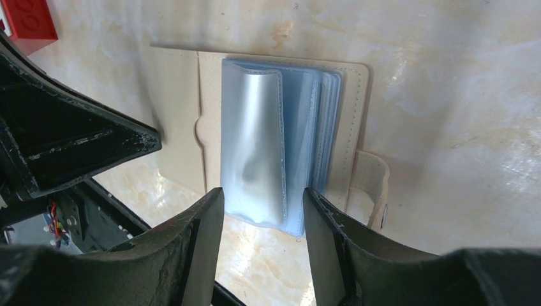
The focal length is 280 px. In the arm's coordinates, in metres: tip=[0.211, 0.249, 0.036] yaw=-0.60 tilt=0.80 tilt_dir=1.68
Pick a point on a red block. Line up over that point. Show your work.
Red block: at (27, 13)
Spot straight below the gripper: (272, 187)
Error right in the image ≈ -0.267 m
Error up in the image ≈ 0.113 m
Image right, in the arm's axes = (cos(yaw), sin(yaw)) = (cos(-0.60), sin(-0.60)) = (0.825, -0.565)
Image up, in the arm's axes = (-sin(yaw), cos(yaw)) = (0.565, 0.825)
Move = error right × image right + error up × image up = -0.267 × (0.825, -0.565) + 0.113 × (0.565, 0.825) = (-0.156, 0.244) m
New position = tip + move = (0.211, 0.249) + (-0.156, 0.244) = (0.055, 0.493) m
Distance to move = √((-0.156)² + 0.244²) = 0.290 m
Lined up before the move (within 0.02 m)? 0.290 ≥ 0.02, so no
